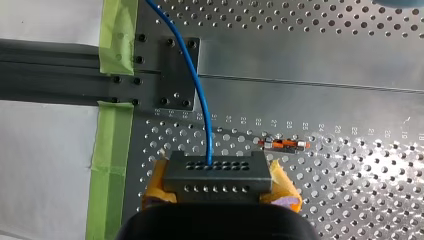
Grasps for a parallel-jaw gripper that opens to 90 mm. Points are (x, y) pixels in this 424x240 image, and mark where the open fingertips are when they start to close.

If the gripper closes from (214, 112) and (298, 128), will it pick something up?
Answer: No

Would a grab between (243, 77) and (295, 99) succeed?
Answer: No

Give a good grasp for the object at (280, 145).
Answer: [[280, 160], [283, 126]]

